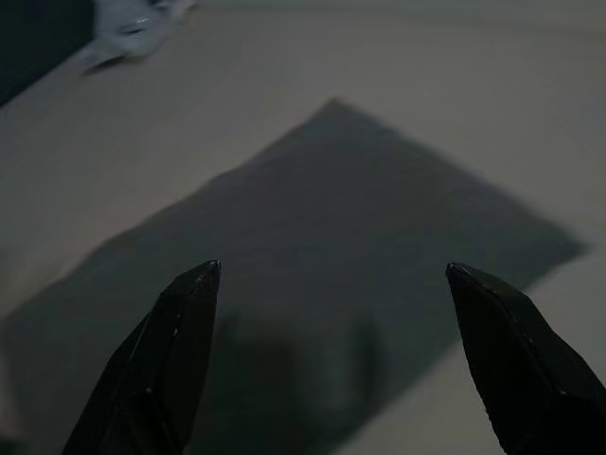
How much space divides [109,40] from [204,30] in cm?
18.9

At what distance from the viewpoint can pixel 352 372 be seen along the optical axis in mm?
208

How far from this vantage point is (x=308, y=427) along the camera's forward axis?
192 mm

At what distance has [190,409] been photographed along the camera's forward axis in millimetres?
81

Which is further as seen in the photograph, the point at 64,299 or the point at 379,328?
the point at 64,299

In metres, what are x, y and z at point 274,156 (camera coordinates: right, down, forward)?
(-0.023, -0.061, 0.348)

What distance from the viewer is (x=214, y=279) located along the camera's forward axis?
0.358ft

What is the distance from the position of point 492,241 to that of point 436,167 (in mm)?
81

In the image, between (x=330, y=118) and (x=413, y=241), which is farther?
(x=330, y=118)

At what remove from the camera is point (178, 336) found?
0.078 meters

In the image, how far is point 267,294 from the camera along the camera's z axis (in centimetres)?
23.2

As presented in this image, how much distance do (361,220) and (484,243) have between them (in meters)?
0.085

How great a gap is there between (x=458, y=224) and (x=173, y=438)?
24.3 centimetres

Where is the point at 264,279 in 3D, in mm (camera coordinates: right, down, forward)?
(-22, 34, 239)

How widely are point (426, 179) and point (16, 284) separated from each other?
43.4 cm

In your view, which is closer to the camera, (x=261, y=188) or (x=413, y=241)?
(x=413, y=241)

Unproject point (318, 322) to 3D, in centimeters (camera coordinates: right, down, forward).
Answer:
(1.1, 5.6, 22.1)

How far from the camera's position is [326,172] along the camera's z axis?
31.5 cm

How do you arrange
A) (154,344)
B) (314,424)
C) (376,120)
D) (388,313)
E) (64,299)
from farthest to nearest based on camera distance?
(376,120) > (64,299) > (388,313) > (314,424) > (154,344)

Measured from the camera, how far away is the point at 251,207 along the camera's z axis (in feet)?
0.963

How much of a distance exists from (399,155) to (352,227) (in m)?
0.101

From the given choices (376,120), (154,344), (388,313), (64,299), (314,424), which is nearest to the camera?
(154,344)

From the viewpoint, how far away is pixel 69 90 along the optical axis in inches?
29.64
